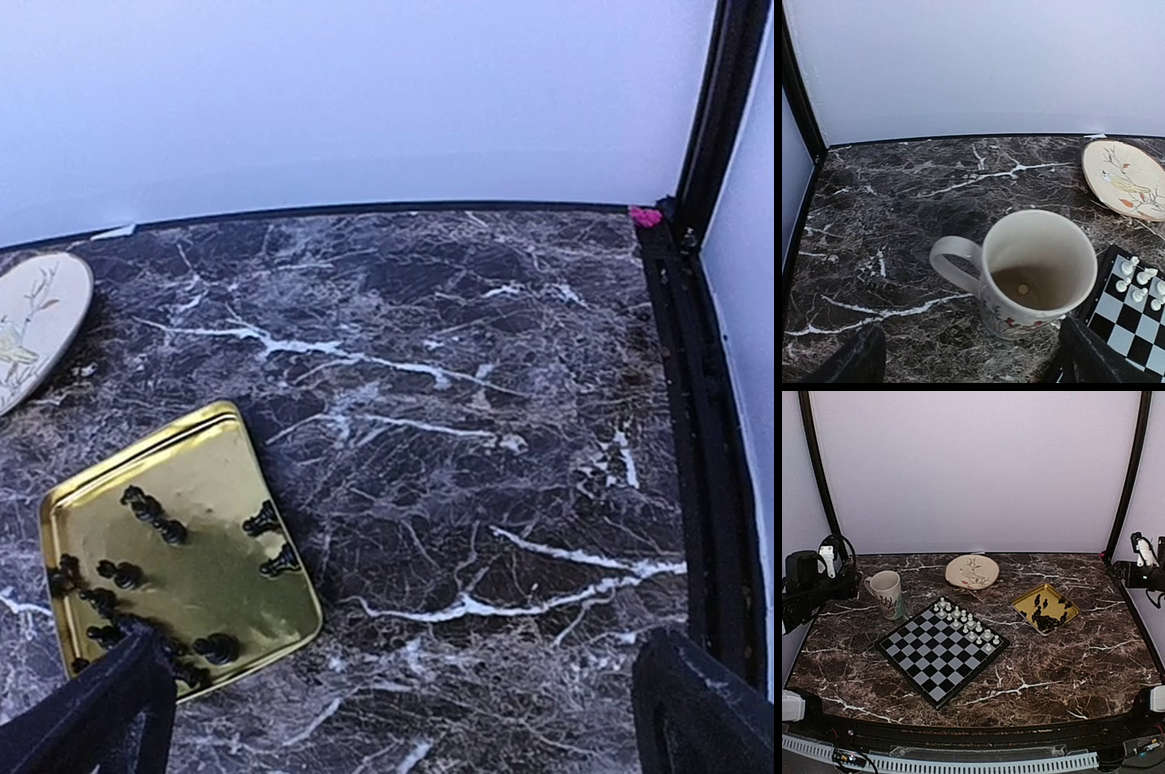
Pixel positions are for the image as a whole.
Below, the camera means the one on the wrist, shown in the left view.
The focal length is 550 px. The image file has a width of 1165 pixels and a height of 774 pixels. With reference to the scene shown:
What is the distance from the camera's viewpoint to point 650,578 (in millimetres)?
273

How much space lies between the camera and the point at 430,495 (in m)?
0.32

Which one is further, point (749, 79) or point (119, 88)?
point (119, 88)

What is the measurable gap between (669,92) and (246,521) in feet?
1.46

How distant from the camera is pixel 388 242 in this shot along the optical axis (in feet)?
1.46

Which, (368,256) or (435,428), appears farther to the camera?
(368,256)

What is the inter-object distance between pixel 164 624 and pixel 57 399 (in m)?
0.23

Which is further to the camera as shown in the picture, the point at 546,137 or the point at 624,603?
the point at 546,137

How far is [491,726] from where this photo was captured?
0.806ft

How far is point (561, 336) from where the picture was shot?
1.210ft

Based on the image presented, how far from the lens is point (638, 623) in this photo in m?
0.26

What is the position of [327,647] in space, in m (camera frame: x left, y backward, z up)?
(0.033, -0.282, -0.144)

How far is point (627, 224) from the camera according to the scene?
41.9 centimetres

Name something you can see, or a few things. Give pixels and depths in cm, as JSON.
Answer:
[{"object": "yellow tray", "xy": [207, 469], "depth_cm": 35.5}]

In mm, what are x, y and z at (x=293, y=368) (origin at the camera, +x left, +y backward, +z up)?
(66, -389, 13)

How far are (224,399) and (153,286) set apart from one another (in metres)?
0.16

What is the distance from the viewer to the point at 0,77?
38.5cm

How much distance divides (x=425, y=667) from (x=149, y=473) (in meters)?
0.23
